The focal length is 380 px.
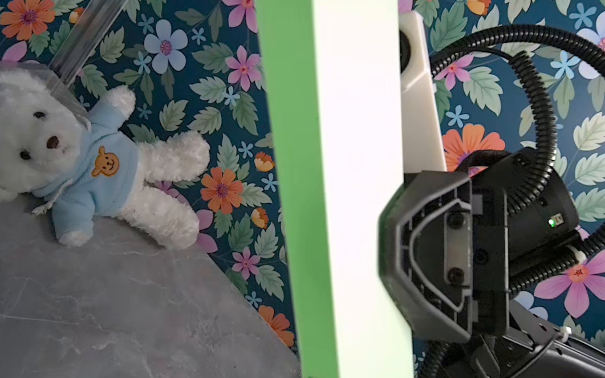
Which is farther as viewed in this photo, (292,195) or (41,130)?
(41,130)

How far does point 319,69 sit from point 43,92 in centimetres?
54.7

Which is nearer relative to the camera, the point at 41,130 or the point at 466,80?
the point at 41,130

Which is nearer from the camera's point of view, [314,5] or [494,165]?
[314,5]

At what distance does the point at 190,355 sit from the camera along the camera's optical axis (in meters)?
0.548

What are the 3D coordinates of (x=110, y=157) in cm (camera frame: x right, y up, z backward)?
(-26.2, 4.2, -53.2)

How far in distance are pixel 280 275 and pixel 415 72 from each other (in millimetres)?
648

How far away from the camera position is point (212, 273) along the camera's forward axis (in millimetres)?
688

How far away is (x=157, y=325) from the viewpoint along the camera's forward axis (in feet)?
1.770

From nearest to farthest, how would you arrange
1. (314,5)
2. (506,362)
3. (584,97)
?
(314,5)
(506,362)
(584,97)

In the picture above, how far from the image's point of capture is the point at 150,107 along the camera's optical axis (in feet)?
2.471

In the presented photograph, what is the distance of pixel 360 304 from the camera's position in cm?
8.8

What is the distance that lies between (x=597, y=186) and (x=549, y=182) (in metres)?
0.475

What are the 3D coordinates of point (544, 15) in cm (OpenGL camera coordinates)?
(35.7, 23.9, -54.7)

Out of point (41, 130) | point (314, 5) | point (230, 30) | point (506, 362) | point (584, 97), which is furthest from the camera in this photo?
point (230, 30)

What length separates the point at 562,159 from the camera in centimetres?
58.6

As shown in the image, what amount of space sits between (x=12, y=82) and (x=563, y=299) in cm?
85.6

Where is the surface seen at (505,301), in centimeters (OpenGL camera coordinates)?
(8.9, -4.6, -16.5)

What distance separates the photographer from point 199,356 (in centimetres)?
56.1

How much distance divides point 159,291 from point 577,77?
69.0 cm

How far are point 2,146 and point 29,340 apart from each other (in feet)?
0.671

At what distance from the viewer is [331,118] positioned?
0.071m

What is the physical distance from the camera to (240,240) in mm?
773
